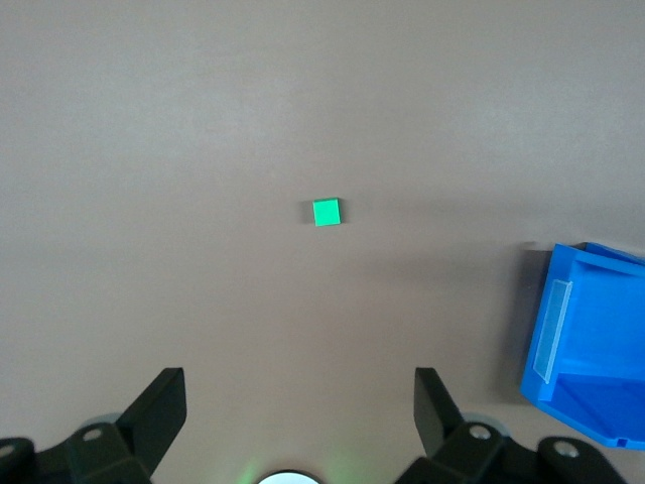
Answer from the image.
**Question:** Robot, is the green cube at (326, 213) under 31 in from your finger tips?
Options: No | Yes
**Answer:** Yes

